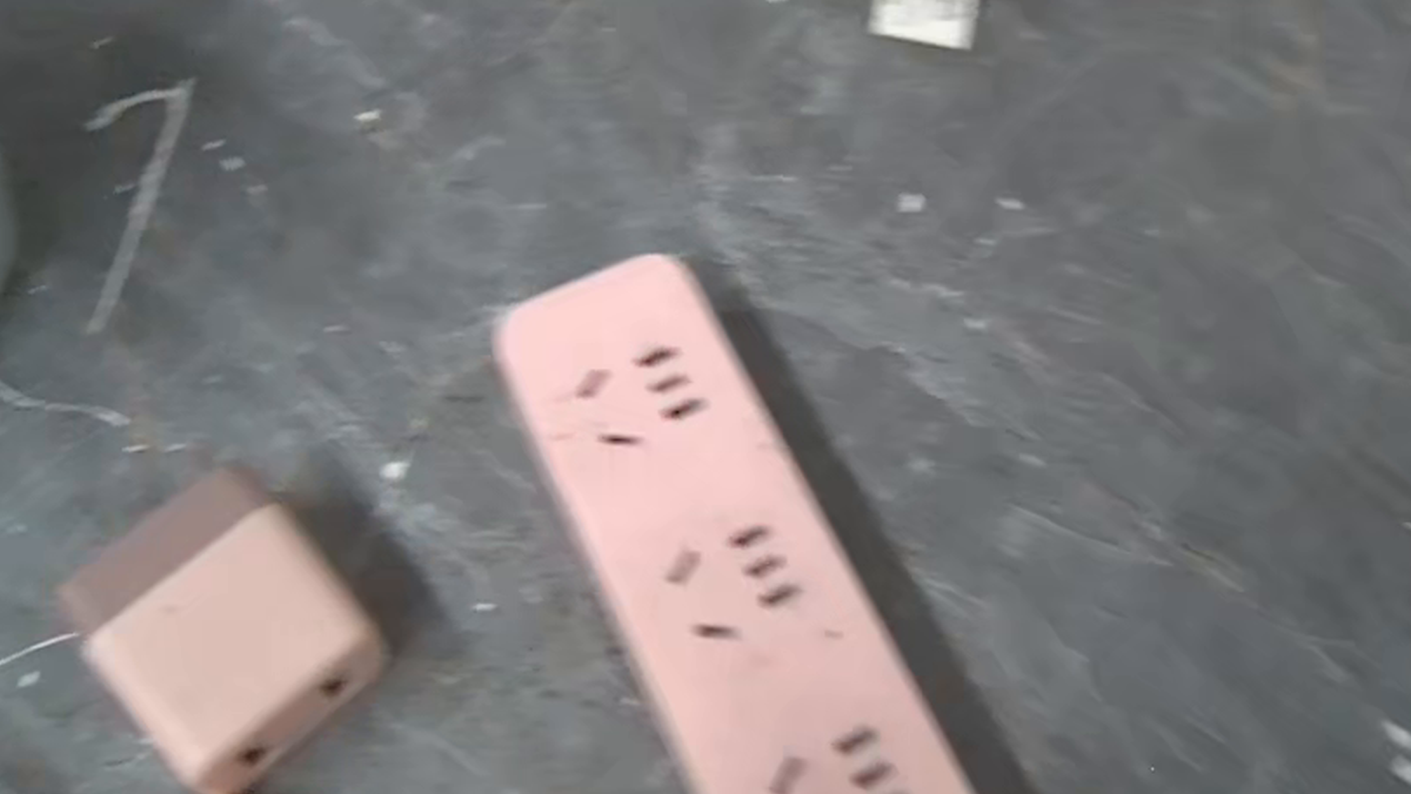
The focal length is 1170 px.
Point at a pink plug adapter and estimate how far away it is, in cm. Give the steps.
Position in the image: (227, 638)
Endpoints: (139, 524), (305, 737)
Size in the image = √((305 − 139)² + (737 − 524)²) = 270 px
Real size ≈ 4.9 cm
Distance from the camera = focal length × real size / size in the image = 1170 × 4.9 / 270 = 21.2 cm
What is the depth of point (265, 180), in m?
0.28
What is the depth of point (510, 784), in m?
0.23
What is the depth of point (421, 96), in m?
0.30
